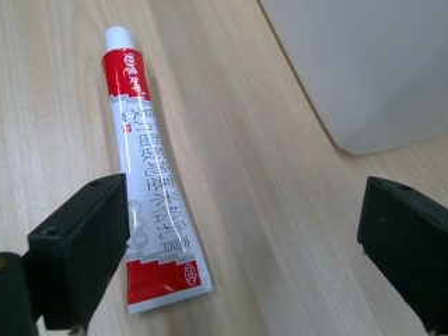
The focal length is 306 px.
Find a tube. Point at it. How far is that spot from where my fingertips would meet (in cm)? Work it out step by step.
Where the fingertips would meet: at (238, 185), depth ≈ 11.2 cm
Tube: at (152, 182), depth ≈ 12.7 cm
Forward = object depth − fingertip depth = 12.7 − 11.2 = 1.5 cm
Right of the fingertips ≈ -3.5 cm
Down from the fingertips ≈ 0.0 cm
Distance = √(forward² + right² + down²) = √(1.5² + (-3.5)² + 0.0²) = 3.8 cm
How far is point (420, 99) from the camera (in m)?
0.116
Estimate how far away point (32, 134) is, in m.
0.146
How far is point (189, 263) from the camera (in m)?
0.126
